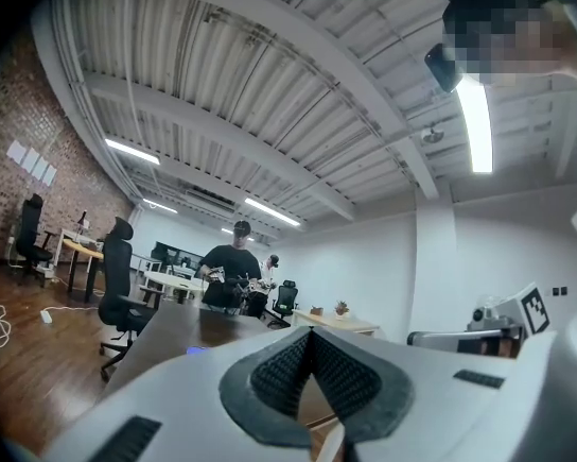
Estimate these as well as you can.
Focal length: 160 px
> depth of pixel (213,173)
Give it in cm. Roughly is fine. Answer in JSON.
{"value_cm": 343}
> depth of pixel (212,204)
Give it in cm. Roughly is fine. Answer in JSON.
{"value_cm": 426}
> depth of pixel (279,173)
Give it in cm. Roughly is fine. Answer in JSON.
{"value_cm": 247}
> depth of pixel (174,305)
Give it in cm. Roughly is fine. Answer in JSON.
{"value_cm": 102}
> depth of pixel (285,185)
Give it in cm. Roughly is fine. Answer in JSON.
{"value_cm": 324}
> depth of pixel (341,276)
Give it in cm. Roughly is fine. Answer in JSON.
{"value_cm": 301}
